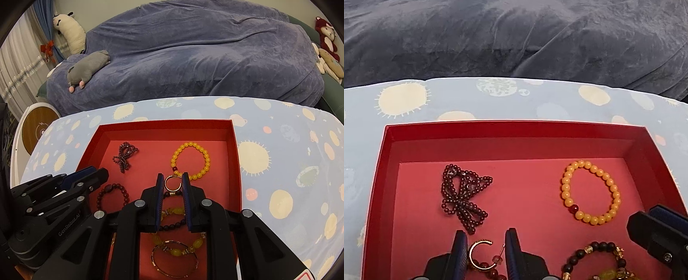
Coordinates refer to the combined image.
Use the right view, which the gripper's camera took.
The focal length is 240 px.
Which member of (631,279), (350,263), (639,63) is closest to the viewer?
(350,263)

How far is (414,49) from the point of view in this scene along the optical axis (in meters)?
0.610

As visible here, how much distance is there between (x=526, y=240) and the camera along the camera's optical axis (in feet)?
0.591

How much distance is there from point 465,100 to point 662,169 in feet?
0.733

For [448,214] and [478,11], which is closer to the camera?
[448,214]

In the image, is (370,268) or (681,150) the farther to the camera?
(681,150)

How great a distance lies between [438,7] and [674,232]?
74.4 cm

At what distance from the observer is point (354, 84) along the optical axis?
0.616m

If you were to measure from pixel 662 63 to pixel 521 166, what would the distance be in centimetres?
91.5

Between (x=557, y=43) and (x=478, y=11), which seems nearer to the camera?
(x=478, y=11)

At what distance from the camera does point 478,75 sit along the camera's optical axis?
0.729 m

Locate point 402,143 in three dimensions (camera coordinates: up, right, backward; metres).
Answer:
(-0.001, -0.093, -0.188)

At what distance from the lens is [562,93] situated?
0.323m

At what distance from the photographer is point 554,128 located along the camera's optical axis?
210mm

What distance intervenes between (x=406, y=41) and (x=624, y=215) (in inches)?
25.73

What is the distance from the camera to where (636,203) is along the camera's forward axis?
0.220m

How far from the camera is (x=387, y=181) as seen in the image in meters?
0.166

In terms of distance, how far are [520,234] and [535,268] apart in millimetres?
100

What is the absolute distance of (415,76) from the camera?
0.666 metres

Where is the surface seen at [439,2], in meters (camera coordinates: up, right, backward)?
(0.429, -0.215, -0.639)

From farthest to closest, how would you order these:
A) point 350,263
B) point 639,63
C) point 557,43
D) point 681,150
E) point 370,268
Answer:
1. point 639,63
2. point 557,43
3. point 681,150
4. point 350,263
5. point 370,268

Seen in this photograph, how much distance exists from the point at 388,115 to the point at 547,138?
17.5 centimetres

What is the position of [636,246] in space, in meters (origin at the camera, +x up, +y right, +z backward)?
(-0.092, 0.114, -0.190)
